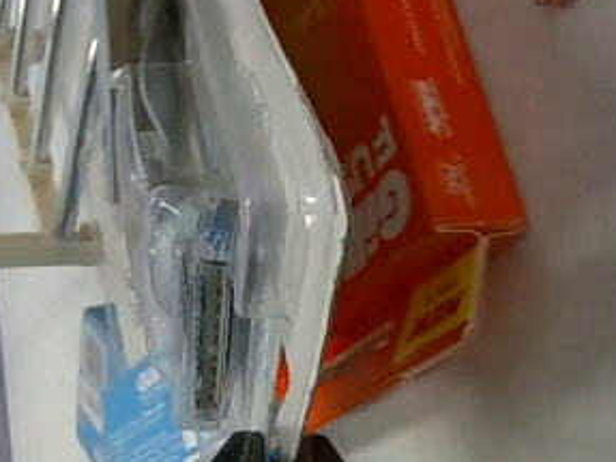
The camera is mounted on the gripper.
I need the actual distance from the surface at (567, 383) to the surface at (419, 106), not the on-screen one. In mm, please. About 64 mm
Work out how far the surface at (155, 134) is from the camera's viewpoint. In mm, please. About 161 mm
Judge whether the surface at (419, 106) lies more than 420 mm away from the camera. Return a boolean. False
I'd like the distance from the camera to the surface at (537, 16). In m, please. About 0.176 m
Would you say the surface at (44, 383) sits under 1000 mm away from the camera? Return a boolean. True
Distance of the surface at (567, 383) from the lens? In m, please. About 0.168 m
